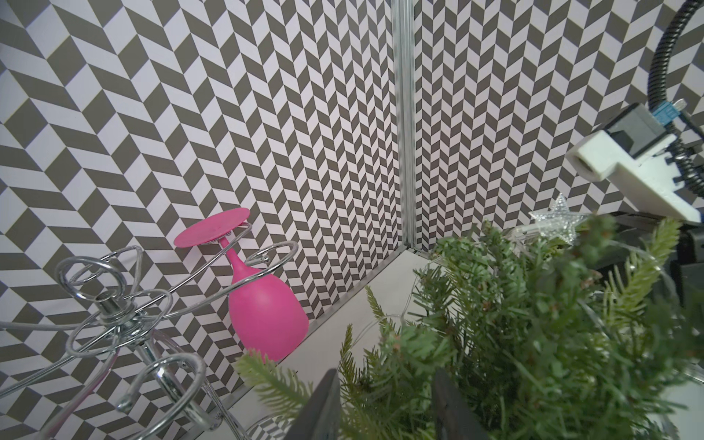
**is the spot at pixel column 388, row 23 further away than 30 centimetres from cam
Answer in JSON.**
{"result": true}

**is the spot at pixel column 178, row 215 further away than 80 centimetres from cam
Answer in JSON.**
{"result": false}

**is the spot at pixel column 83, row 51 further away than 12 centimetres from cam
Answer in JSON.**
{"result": true}

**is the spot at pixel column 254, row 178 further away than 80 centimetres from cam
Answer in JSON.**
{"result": false}

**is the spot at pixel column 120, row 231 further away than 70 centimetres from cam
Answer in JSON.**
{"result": false}

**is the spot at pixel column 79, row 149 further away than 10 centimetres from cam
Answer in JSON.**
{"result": true}

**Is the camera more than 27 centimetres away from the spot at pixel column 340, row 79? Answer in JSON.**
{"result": true}

